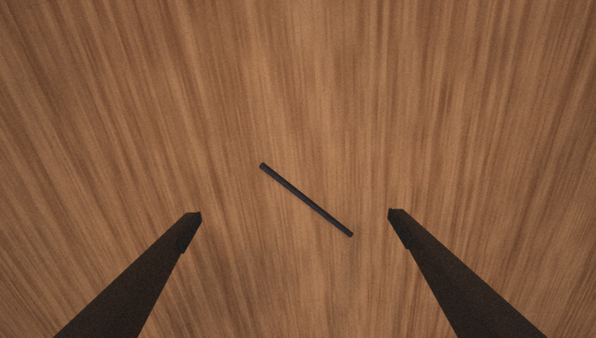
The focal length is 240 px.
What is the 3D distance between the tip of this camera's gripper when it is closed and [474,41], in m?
0.126

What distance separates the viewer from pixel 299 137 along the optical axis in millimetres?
141

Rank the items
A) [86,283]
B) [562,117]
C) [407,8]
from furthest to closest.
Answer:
[86,283] → [562,117] → [407,8]

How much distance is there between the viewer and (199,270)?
177 mm

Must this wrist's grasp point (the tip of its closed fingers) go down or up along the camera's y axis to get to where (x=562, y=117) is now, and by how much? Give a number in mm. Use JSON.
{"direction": "up", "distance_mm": 52}

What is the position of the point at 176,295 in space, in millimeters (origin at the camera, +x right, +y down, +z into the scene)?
(-94, 97, 186)

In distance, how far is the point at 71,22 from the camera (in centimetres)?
11.7

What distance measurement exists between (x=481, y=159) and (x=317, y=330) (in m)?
0.181

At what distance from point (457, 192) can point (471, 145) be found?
32 mm

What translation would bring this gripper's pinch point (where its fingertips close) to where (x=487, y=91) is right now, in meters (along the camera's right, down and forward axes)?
(0.106, -0.064, 0.015)

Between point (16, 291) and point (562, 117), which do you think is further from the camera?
point (16, 291)

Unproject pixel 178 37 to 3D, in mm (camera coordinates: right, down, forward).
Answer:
(-60, -65, 120)

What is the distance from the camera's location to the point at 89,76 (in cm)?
12.6

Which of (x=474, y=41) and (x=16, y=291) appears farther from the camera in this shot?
(x=16, y=291)

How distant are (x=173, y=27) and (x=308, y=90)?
73mm

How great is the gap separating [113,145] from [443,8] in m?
0.190

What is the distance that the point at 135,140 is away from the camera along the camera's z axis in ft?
0.457

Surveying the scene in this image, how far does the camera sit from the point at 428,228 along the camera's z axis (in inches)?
6.56

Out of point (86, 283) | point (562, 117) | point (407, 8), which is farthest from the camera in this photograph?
point (86, 283)

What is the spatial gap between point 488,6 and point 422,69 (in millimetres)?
39

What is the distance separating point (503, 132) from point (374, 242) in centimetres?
10.3

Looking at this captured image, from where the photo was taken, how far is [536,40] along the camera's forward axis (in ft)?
0.406

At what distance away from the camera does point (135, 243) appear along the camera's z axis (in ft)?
0.546

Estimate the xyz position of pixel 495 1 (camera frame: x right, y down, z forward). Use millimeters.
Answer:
(96, -81, 117)

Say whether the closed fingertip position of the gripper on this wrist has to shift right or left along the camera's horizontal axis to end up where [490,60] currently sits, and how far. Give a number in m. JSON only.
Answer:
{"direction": "right", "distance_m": 0.102}

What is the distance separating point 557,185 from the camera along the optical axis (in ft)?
0.511
